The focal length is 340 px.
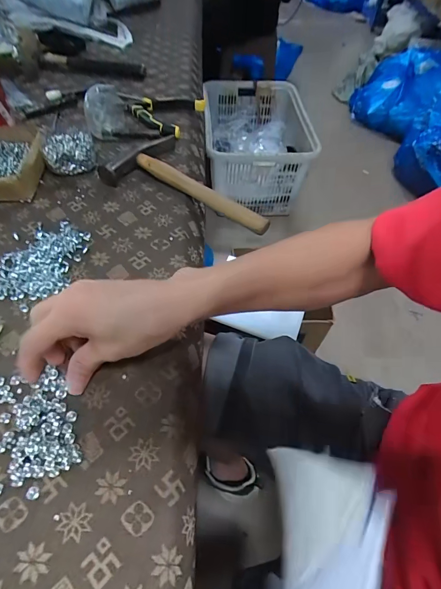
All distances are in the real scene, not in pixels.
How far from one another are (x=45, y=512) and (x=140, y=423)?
8.9cm

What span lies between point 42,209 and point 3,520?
348 mm

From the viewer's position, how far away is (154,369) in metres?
0.320

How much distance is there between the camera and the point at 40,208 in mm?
443

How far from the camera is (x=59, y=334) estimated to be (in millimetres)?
270

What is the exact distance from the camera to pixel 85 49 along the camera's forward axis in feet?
2.401

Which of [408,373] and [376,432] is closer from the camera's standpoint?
[376,432]

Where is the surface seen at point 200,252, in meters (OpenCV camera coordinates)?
(-0.027, -0.056, 0.444)

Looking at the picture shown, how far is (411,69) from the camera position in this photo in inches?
79.09

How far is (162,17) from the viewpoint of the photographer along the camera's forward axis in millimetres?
869

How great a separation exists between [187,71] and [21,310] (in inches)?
24.49

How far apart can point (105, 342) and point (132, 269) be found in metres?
0.132

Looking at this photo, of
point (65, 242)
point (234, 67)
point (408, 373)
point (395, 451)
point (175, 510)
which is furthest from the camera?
point (234, 67)

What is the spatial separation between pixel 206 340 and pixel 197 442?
0.620 feet

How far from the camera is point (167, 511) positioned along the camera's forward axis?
0.255 meters

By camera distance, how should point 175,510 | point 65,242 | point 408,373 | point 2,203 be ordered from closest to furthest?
point 175,510, point 65,242, point 2,203, point 408,373

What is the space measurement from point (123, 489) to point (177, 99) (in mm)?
627

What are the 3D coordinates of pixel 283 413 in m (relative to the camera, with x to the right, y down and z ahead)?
(0.085, 0.161, 0.452)

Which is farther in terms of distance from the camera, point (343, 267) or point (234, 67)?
point (234, 67)

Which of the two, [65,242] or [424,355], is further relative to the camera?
[424,355]

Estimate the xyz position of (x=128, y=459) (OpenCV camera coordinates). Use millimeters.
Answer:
(-75, 135, 274)

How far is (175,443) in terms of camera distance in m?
0.283

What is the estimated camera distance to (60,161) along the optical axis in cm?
46.6
